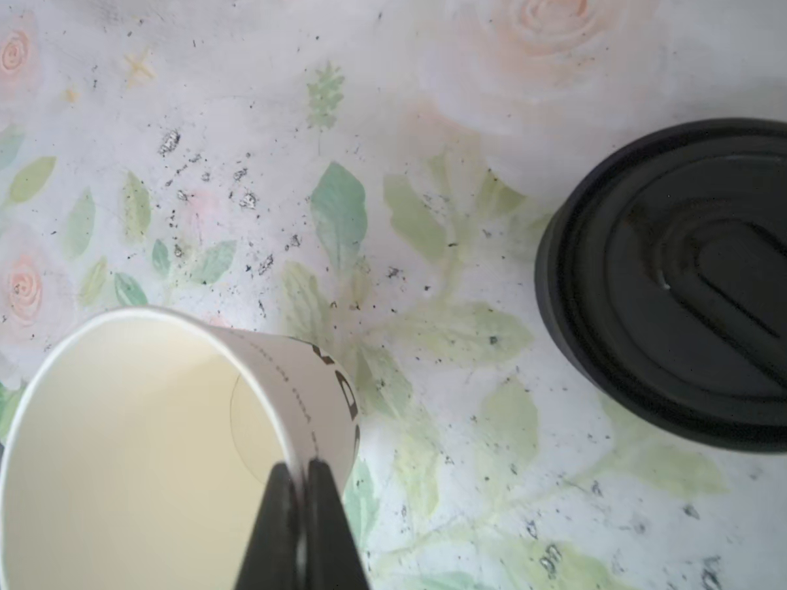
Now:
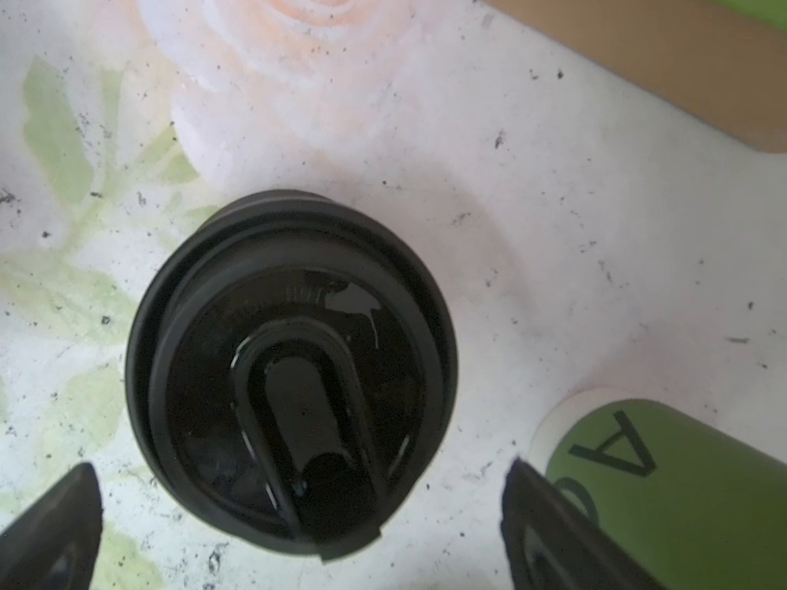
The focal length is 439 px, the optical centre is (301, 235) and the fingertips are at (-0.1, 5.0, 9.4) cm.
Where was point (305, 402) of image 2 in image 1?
[751, 271]
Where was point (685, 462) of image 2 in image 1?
out of view
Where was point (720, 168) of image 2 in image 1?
out of view
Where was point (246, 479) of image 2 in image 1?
[745, 375]
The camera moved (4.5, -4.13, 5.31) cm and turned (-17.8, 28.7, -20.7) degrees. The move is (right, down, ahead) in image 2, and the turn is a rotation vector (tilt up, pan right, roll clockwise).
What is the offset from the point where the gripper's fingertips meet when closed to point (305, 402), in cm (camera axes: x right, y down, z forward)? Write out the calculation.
Same point in image 1: (751, 271)
Lens distortion: small
Without the rotation = (751, 271) rotated by (17.8, -28.7, 20.7) degrees = (427, 224)
Parallax in y = 224 - 402 = -178 px
Pixels from centre = 224 - 235 = -11 px
Depth = (focal length * move down - pixels from centre * move ahead) / parallax = (439 * (-4.13) - (-11) * 5.31) / (-178) = (-1813.07 - (-58.41)) / (-178) = -1754.66 / (-178) = 9.9 cm
Right of the camera ~ 0.1 cm
Down from the camera ~ 3.5 cm
From the fingertips = (right, down, depth) - fingertips = (0.1, 3.5, 9.9) - (-0.1, 5.0, 9.4) = (0.2, -1.5, 0.5) cm
Between the fingers? maybe
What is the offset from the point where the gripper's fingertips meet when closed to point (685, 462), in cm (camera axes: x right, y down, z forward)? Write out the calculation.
Same point in image 1: out of view, so can't triangulate
Depth ~ 13.3 cm
Right of the camera ~ 11.7 cm
Down from the camera ~ 6.4 cm
From the fingertips = (right, down, depth) - fingertips = (11.7, 6.4, 13.3) - (-0.1, 5.0, 9.4) = (11.8, 1.4, 3.9) cm
Between the fingers? no
